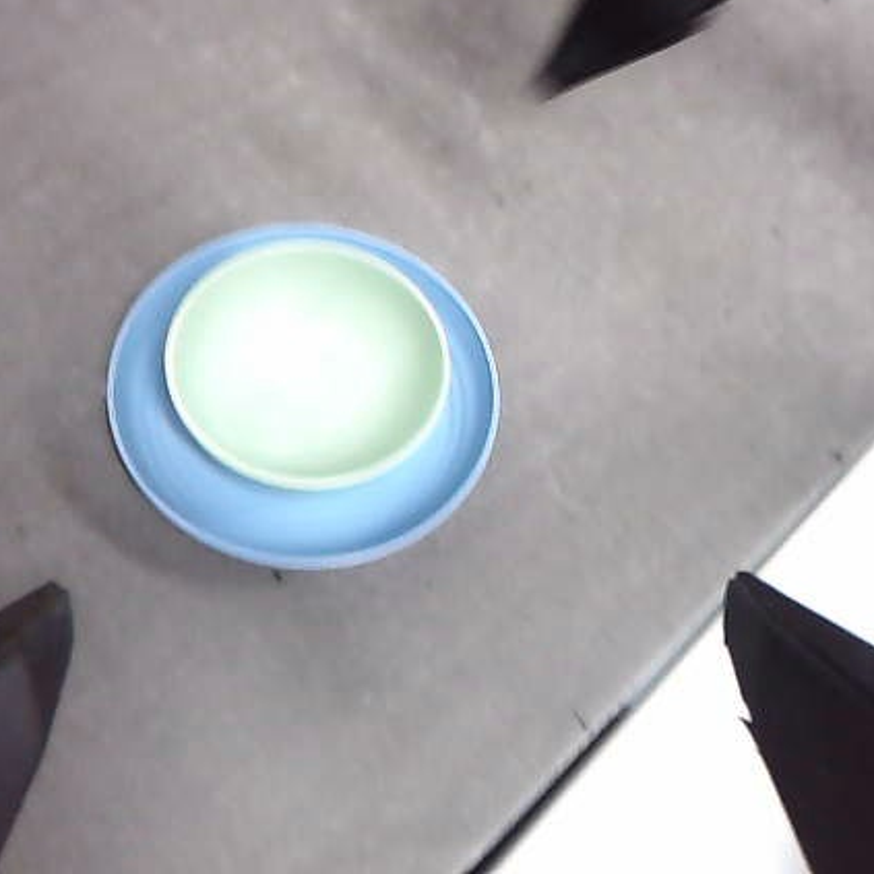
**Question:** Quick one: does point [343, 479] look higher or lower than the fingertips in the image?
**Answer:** higher

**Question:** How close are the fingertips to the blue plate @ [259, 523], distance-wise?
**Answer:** 34.7 cm

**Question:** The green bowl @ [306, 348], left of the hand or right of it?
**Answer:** left

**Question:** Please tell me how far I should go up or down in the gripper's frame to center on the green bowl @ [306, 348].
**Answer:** down 9.4 cm

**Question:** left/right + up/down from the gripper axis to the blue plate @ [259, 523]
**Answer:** left 7.1 cm and down 15.7 cm

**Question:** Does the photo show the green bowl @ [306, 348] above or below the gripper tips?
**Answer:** above

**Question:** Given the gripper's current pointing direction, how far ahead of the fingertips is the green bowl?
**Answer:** 38.5 cm

